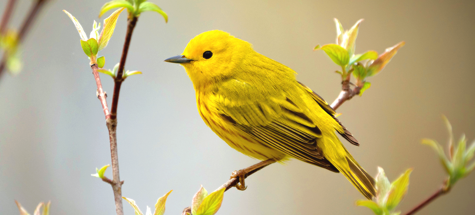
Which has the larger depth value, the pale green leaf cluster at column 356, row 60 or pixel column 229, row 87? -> Pixel column 229, row 87.
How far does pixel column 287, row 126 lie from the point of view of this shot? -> 30.4 cm.
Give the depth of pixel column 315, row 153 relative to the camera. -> 29.0 cm.
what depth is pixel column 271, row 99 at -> 30.3 cm.
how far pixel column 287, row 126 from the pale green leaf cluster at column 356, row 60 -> 7.6 cm.
